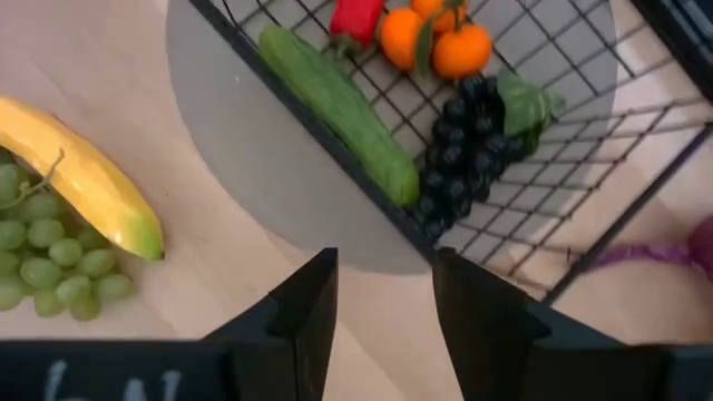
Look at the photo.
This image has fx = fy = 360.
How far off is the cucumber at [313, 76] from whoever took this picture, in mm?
Approx. 248mm
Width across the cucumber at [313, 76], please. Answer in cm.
Approx. 3.2cm
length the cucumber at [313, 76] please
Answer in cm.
Approx. 16.0cm
